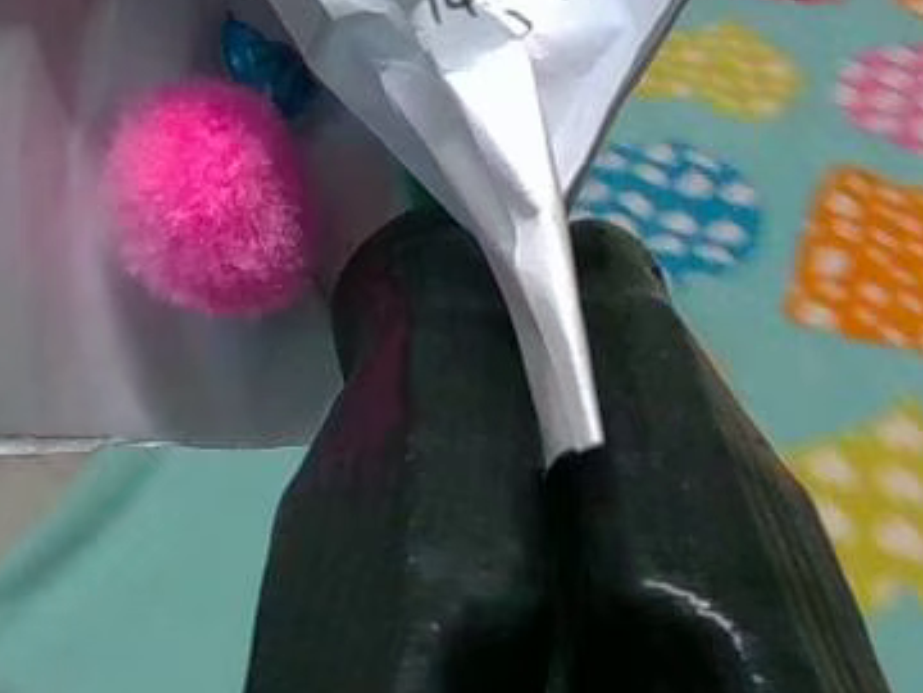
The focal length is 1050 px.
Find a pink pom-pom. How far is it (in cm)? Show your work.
Position in the image: (208, 198)
Edges: (187, 86), (231, 313)
Span in the image = √((231 - 187)² + (313 - 86)²) = 231 px
Real span ≈ 2.2 cm
Distance from the camera = focal length · real span / span in the image = 1050 · 2.2 / 231 = 10.0 cm
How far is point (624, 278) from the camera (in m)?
0.081
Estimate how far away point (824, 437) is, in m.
0.483
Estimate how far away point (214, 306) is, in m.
0.100
